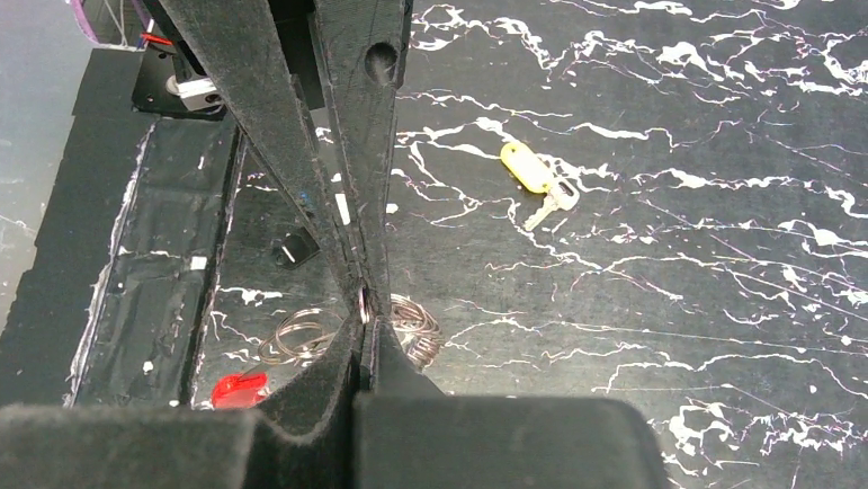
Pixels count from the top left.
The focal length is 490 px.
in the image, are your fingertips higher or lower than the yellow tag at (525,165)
lower

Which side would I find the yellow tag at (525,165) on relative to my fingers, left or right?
right

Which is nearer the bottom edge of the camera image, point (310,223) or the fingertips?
the fingertips

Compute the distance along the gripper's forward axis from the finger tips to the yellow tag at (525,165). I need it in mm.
212 millimetres

